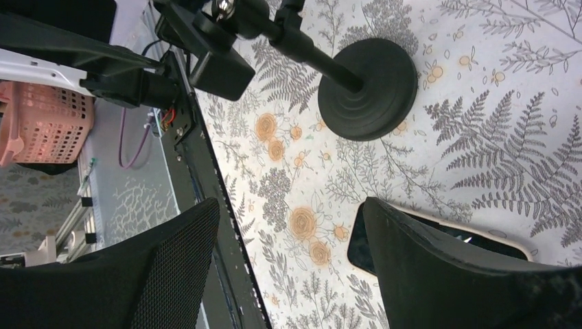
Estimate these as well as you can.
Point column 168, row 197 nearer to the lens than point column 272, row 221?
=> no
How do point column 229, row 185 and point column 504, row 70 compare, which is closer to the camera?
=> point column 504, row 70
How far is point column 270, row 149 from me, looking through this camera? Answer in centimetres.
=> 41.3 centimeters
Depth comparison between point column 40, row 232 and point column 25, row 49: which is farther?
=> point column 40, row 232
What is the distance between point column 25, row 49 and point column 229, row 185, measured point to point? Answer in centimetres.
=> 29.9 centimeters
